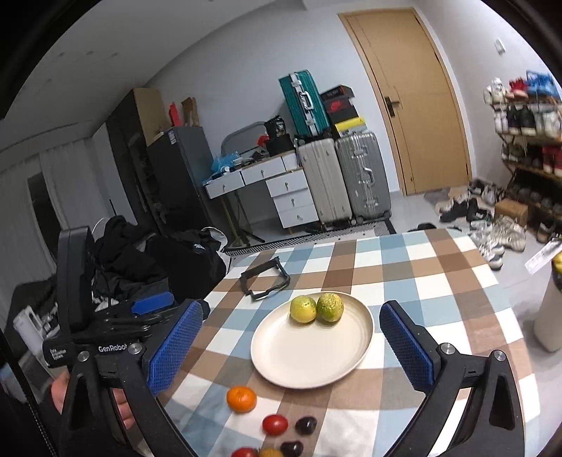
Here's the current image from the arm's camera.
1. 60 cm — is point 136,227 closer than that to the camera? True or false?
false
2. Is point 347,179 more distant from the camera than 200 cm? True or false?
false
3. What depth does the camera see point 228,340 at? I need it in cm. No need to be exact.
39 cm
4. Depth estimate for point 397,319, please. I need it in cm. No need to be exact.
9 cm
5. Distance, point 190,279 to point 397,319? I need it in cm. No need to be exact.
85 cm
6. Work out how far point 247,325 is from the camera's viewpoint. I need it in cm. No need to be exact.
41 cm
